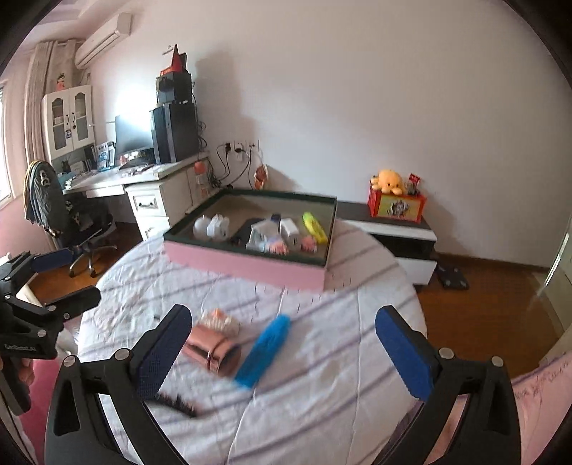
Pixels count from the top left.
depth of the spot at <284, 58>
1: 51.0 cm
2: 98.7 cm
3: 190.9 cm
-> 2
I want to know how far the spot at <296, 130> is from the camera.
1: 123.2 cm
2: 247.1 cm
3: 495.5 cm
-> 1
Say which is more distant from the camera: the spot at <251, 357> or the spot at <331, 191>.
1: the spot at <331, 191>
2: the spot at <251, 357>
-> 1
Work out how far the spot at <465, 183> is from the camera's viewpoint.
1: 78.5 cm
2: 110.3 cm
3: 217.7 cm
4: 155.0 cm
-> 2
